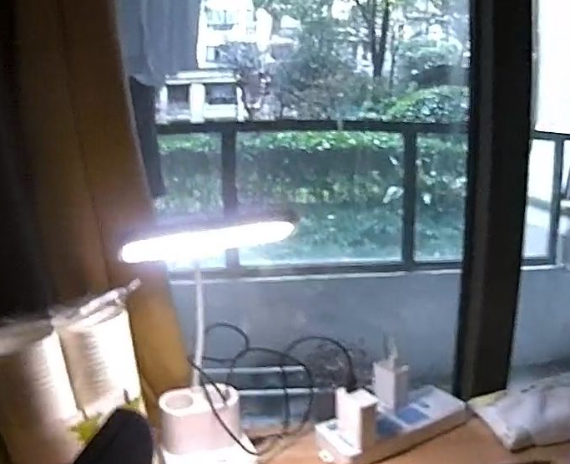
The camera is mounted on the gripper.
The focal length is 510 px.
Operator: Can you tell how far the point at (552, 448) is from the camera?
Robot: 515 mm
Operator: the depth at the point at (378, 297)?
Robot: 766 mm
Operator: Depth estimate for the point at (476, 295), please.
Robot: 706 mm
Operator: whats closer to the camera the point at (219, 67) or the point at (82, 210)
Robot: the point at (82, 210)
